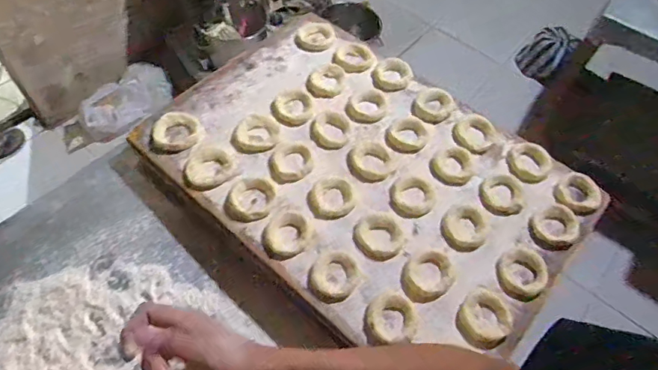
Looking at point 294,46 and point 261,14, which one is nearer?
point 294,46

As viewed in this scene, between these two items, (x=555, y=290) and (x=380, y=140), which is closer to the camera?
(x=555, y=290)

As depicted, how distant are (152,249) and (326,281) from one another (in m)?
0.262

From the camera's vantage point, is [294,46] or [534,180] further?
[294,46]

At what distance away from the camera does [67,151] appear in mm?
1855

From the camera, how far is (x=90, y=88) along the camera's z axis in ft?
6.312

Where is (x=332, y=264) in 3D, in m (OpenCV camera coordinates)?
(0.004, 0.104, 0.610)

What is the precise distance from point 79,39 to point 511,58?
172.9 cm

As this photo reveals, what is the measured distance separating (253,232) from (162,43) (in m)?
1.577

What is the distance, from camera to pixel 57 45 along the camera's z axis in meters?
1.812

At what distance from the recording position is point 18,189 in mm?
1786

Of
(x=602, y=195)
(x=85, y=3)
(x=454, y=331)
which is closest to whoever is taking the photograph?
(x=454, y=331)

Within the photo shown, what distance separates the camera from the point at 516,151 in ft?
2.400

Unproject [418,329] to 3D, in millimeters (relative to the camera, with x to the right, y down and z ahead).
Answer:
(108, 174, 567)

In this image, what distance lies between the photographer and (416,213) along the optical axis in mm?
657

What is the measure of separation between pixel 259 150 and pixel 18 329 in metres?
0.395

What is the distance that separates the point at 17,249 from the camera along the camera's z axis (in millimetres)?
639

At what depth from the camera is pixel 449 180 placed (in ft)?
2.288

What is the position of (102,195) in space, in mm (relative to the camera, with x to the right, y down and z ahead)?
(-339, 16, 692)

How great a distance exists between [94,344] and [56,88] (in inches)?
63.78

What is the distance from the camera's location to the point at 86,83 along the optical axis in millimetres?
1917

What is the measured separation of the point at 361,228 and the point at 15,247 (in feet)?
1.577

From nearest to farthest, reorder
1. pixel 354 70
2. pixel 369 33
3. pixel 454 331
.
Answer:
1. pixel 454 331
2. pixel 354 70
3. pixel 369 33
